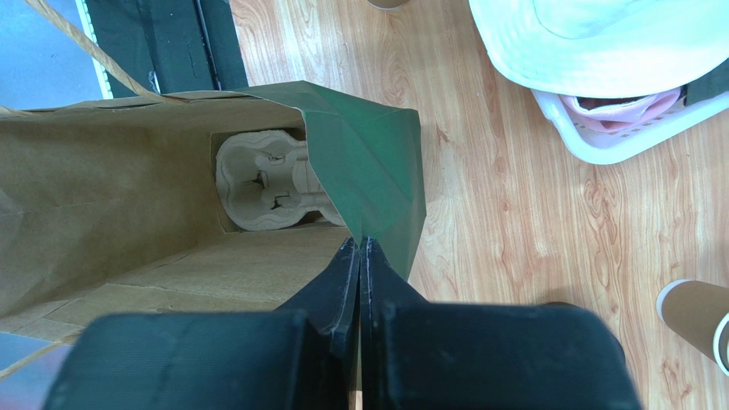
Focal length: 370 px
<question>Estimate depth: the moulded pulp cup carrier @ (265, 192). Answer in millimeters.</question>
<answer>About 400 mm.</answer>
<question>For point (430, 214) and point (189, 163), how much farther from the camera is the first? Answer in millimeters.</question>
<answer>About 80 mm.</answer>
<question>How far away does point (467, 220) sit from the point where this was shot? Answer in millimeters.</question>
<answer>About 430 mm.</answer>
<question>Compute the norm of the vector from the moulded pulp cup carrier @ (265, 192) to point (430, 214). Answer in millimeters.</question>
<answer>About 189 mm.</answer>
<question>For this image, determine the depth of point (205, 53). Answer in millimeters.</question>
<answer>About 415 mm.</answer>
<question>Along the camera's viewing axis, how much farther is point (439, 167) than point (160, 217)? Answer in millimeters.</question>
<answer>About 107 mm.</answer>
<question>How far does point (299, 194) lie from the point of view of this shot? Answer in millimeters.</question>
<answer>About 399 mm.</answer>
